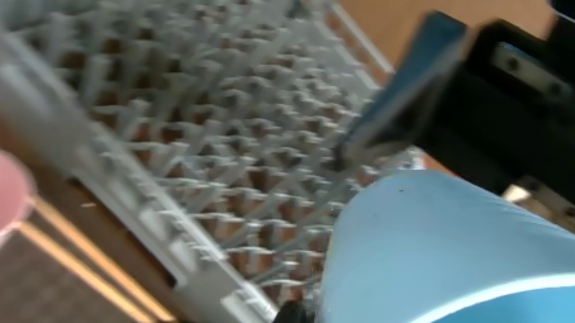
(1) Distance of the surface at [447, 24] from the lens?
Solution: 173 millimetres
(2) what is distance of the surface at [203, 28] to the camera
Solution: 594 millimetres
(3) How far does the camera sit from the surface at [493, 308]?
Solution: 113 millimetres
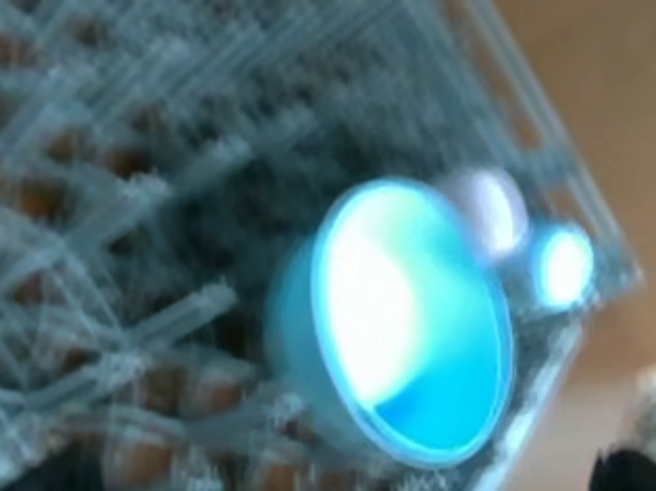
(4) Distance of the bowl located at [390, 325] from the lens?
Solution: 330 millimetres
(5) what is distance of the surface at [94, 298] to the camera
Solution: 324 millimetres
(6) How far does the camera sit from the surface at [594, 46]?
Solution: 665 millimetres
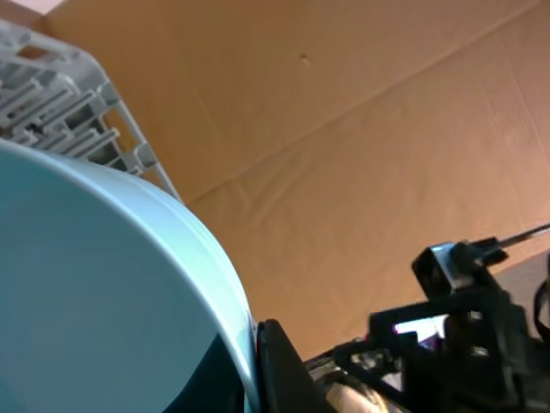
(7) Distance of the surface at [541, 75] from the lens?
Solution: 627 millimetres
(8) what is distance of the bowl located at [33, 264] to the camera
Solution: 112 millimetres
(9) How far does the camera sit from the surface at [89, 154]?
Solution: 463 millimetres
